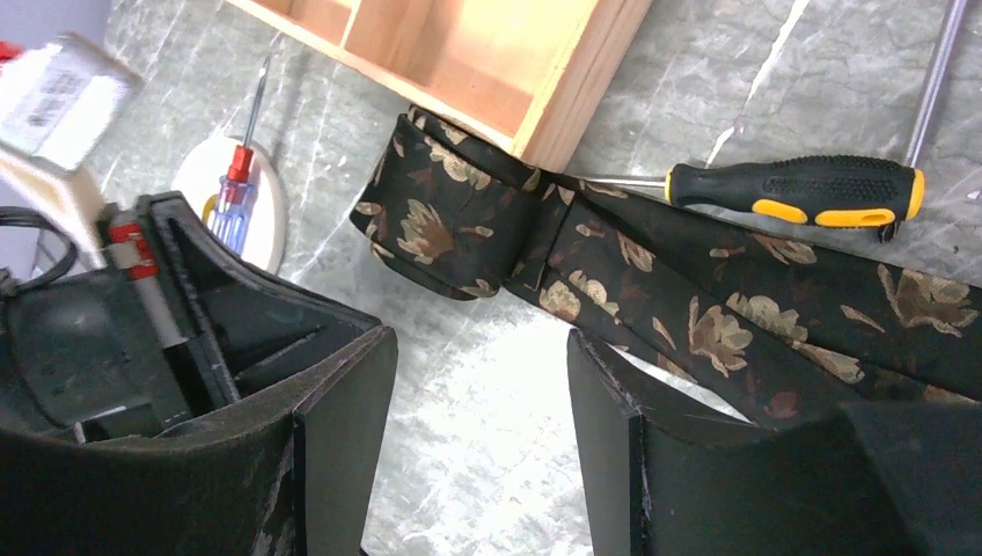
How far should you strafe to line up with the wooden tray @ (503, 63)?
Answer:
0.7 centimeters to the right or so.
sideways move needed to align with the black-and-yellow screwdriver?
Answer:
Roughly 12.0 centimeters to the right.
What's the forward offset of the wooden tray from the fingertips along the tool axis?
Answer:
Around 16.3 centimeters to go.
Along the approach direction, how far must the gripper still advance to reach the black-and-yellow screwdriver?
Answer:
Around 5.1 centimeters forward.
